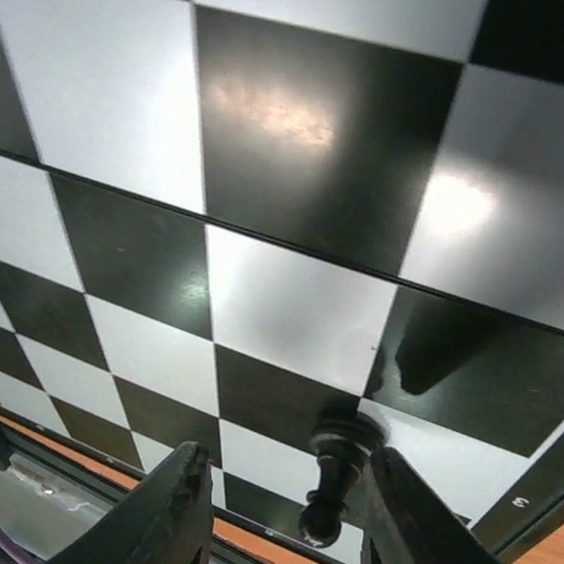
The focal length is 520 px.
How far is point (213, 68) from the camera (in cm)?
6.4
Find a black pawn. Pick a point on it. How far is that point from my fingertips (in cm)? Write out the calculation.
Where the fingertips would meet: at (293, 463), depth ≈ 9.6 cm
Black pawn: at (343, 442), depth ≈ 10.6 cm
Forward = object depth − fingertip depth = 10.6 − 9.6 = 1.0 cm
Right of the fingertips ≈ 1.0 cm
Down from the fingertips ≈ -0.1 cm
Straight-line distance = √(forward² + right² + down²) = √(1.0² + 1.0² + (-0.1)²) = 1.4 cm
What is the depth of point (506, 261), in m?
0.067
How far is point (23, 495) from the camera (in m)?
0.376
